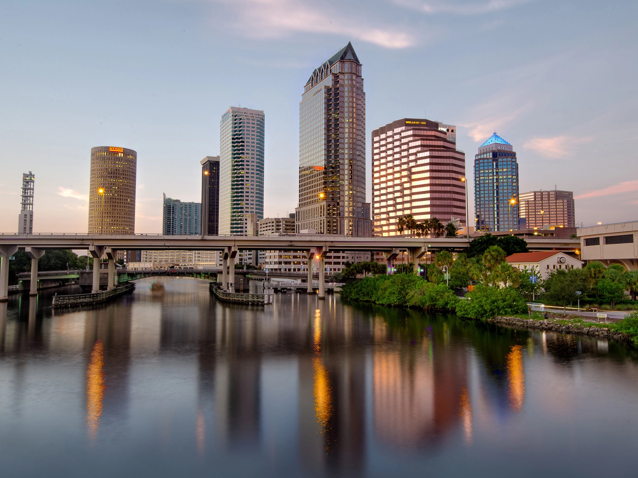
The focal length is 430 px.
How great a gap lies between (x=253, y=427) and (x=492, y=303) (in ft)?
153

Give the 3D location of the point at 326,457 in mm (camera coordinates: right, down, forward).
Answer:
(322, 9361, 18382)

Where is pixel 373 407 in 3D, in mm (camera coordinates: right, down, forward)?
(3084, 9604, 24378)

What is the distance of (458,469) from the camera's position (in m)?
17.5

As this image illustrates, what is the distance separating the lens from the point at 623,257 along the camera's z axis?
7721 centimetres

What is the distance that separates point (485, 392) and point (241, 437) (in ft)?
51.9

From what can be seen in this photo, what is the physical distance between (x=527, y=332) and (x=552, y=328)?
116 inches

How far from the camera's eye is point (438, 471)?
17.3 meters

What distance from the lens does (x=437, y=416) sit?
2312 cm

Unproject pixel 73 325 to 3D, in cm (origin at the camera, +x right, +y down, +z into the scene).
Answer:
(-3286, 1161, 5854)

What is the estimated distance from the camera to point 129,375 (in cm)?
3233

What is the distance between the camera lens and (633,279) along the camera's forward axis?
59.9 meters

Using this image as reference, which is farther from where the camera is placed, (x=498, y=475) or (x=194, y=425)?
(x=194, y=425)

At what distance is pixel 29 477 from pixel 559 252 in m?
83.4

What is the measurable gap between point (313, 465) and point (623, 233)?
83272 mm

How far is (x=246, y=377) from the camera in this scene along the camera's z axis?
1244 inches

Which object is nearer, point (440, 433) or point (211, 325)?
point (440, 433)

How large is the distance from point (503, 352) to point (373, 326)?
841 inches

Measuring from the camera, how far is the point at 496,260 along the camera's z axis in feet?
243

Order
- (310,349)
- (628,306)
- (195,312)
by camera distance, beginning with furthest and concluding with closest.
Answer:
(195,312)
(628,306)
(310,349)

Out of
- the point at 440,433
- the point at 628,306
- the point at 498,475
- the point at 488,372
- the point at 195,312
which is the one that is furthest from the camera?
the point at 195,312

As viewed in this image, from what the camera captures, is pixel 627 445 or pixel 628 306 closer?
pixel 627 445

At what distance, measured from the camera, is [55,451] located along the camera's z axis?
64.0ft
